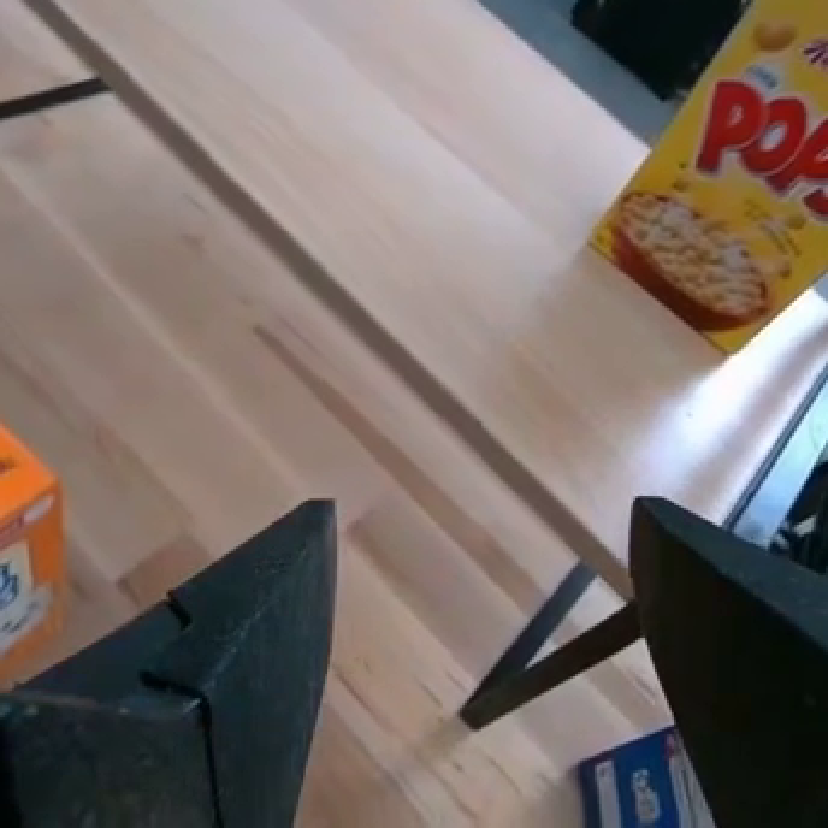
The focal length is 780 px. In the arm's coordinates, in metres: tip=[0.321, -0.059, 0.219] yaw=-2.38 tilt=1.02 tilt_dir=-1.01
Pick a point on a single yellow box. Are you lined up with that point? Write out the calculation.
Single yellow box: pixel (809, 140)
Going straight down, the gripper lands at: (249, 801)
Gap right in the image: about 0.119 m
Gap up in the image: about 0.156 m
Image right, in the arm's axes = (cos(yaw), sin(yaw)) = (cos(-2.38), sin(-2.38)) = (-0.724, -0.690)
Image up, in the arm's axes = (-sin(yaw), cos(yaw)) = (0.690, -0.724)
Move = gap right * image right + gap up * image up = 0.119 * (-0.724, -0.690) + 0.156 * (0.690, -0.724) = (0.021, -0.195) m
Goal = tip + move = (0.321, -0.059) + (0.021, -0.195) = (0.342, -0.254) m
Distance to move = sqrt(0.021^2 + (-0.195)^2) = 0.196 m
Lined up (within 0.02 m)? 0.196 >= 0.02, so no
